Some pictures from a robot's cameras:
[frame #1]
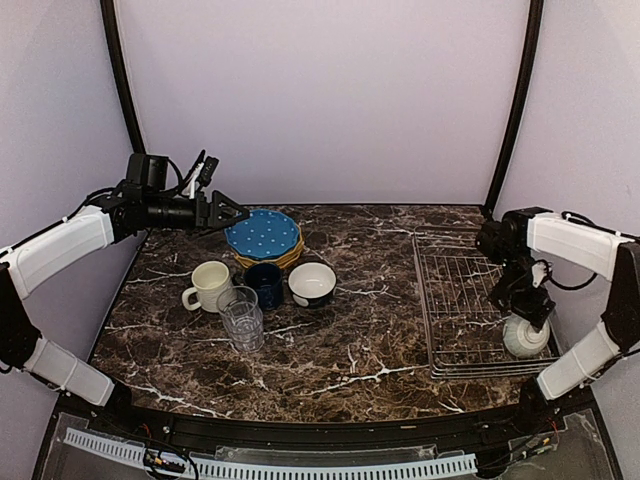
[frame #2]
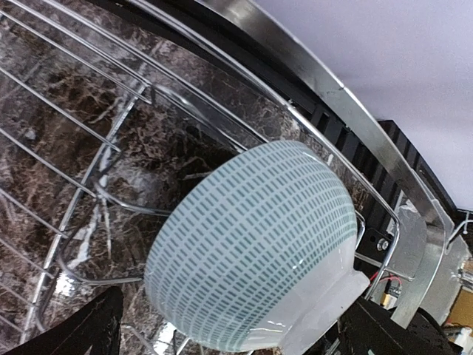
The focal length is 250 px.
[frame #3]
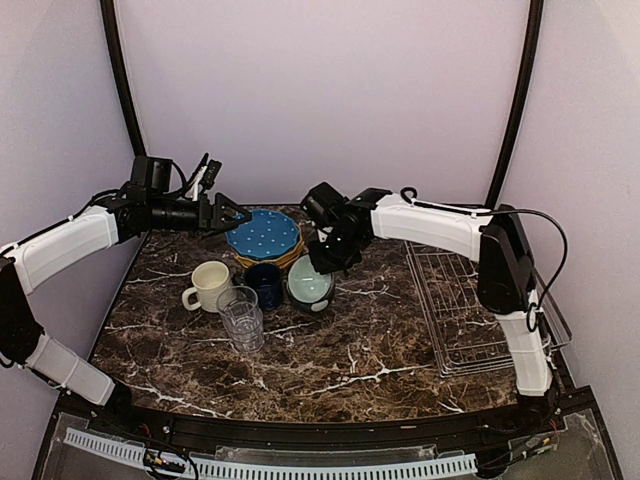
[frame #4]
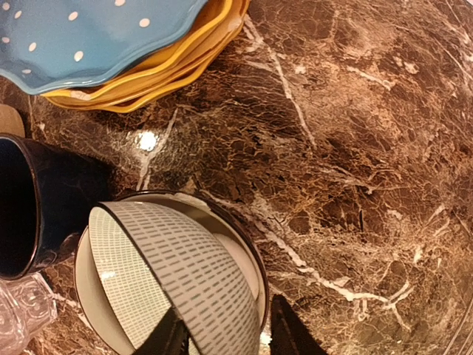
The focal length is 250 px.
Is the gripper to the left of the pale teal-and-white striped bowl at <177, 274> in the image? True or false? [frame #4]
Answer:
false
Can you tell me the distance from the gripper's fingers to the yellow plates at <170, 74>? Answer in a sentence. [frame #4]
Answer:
The gap is 132 millimetres.
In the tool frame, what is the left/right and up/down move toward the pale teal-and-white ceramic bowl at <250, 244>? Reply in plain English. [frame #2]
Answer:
6 millimetres to the right and 35 millimetres up to line up with the pale teal-and-white ceramic bowl at <250, 244>.
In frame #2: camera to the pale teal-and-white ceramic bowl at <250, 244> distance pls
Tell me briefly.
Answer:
78 millimetres from the camera.
